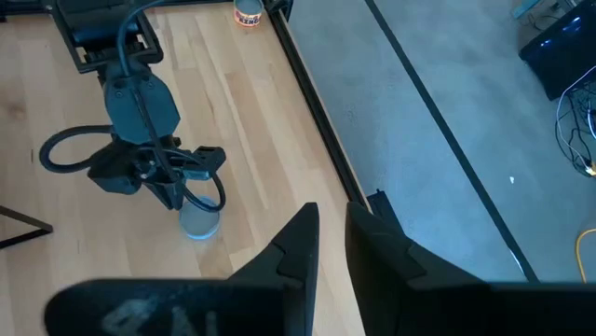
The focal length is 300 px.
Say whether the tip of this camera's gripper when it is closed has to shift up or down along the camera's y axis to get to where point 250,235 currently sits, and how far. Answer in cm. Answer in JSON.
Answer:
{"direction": "down", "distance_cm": 10.0}

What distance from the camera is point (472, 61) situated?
2.201m

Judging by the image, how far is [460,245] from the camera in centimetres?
159.4

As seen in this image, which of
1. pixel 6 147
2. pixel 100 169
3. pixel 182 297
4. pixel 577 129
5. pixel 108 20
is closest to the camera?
pixel 182 297

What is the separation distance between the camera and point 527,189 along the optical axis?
6.118 feet

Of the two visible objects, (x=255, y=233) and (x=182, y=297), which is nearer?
(x=182, y=297)

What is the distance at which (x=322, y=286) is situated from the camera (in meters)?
0.505

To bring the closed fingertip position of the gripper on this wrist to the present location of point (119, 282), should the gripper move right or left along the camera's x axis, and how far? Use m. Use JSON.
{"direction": "left", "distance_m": 0.031}

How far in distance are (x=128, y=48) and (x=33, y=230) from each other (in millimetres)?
323

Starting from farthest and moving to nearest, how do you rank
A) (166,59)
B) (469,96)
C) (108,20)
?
(469,96)
(166,59)
(108,20)

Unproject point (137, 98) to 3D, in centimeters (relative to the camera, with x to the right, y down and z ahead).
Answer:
(-14.8, -6.1, 27.5)

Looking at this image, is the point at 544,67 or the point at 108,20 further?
the point at 544,67

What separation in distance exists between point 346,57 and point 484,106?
1.022 metres

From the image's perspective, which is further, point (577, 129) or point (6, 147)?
point (577, 129)

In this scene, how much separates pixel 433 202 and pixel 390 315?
1.749 metres

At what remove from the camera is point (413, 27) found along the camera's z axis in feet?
7.125

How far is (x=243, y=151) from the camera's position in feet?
1.834

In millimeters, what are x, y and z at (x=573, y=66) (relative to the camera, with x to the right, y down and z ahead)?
(1918, -685, 2088)

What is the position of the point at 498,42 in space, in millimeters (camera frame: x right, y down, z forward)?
(1588, -971, 2372)

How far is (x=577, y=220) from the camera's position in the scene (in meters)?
1.874

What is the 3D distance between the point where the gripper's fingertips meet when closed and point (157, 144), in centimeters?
25.2

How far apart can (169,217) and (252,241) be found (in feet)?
0.461

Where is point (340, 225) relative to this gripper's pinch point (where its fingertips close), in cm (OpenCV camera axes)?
(6.5, 9.2, 44.3)

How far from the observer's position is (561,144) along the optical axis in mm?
2106

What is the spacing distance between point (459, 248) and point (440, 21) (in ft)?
5.595

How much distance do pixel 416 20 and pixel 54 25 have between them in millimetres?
2272

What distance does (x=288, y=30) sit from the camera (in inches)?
26.75
